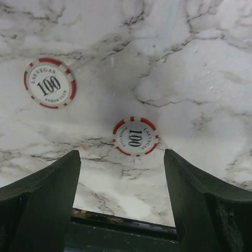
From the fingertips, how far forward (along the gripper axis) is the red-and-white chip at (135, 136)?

approx. 30 mm

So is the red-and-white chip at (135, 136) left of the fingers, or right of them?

right

